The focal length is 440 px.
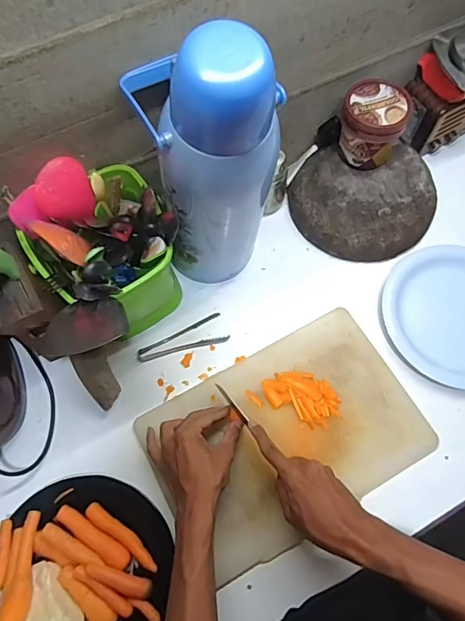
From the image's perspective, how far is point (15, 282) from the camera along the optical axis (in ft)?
1.58

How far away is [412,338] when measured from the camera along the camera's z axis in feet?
2.11

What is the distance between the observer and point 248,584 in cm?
54.3

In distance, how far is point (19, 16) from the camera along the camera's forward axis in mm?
373

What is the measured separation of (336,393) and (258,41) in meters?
0.44

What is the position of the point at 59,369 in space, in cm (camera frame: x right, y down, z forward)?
(-24.9, 8.4, 63.4)

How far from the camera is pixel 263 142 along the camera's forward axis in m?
0.42

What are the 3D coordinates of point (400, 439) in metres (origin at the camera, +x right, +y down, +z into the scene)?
(0.223, 0.171, 0.591)

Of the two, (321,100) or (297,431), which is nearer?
(297,431)

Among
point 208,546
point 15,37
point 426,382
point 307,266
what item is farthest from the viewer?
point 307,266

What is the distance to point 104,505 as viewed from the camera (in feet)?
1.83

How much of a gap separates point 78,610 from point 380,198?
2.181ft

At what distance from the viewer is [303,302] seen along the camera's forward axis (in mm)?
690

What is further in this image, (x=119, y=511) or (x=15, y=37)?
(x=119, y=511)

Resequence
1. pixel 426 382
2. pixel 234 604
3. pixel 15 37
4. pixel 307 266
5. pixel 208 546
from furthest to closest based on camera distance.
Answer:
pixel 307 266 > pixel 426 382 > pixel 234 604 > pixel 208 546 > pixel 15 37

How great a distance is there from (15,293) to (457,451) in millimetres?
584

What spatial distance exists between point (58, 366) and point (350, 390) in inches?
16.31

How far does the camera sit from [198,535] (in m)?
0.46

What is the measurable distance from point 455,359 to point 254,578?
1.310 feet

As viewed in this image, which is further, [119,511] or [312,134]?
[312,134]

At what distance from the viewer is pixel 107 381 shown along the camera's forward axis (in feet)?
1.97

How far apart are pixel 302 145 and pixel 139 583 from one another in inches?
26.19

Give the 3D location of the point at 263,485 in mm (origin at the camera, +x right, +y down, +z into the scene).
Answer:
(39, 226, 575)
